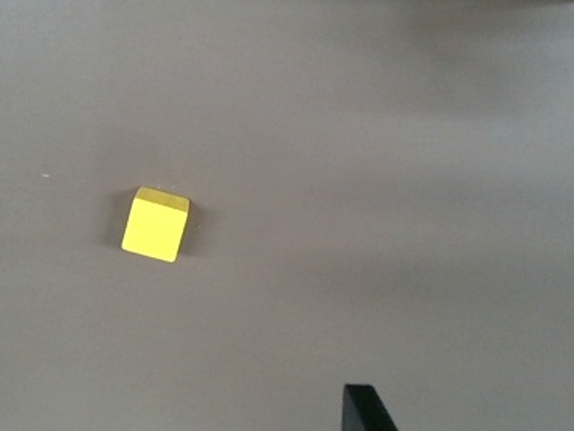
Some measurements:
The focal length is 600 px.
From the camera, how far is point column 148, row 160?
55.4 cm
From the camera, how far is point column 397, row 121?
57.4 cm
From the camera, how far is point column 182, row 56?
53.2 cm
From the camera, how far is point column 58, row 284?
57.6 cm
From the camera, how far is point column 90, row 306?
58.7 cm
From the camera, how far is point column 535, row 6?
56.1 cm
